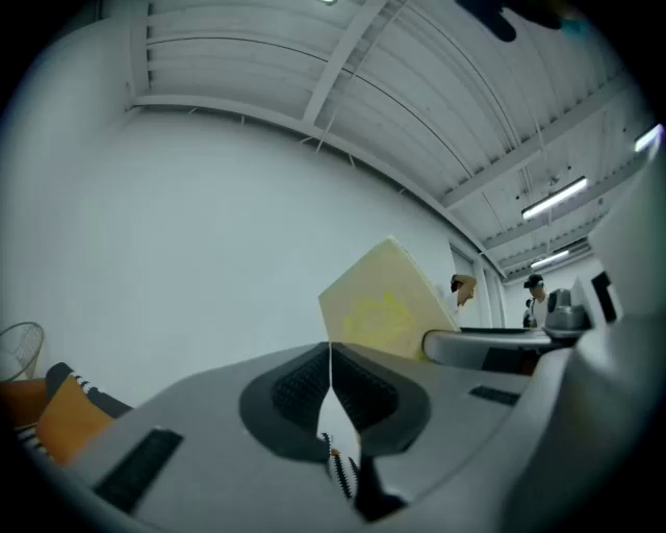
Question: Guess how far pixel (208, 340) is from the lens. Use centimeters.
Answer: 52.2

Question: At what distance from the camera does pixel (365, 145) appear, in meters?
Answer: 1.297

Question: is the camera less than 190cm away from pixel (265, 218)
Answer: Yep.

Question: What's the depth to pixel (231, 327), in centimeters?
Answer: 58.6

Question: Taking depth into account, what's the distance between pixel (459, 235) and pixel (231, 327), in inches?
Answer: 132.7

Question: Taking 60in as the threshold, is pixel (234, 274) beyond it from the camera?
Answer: Nope.

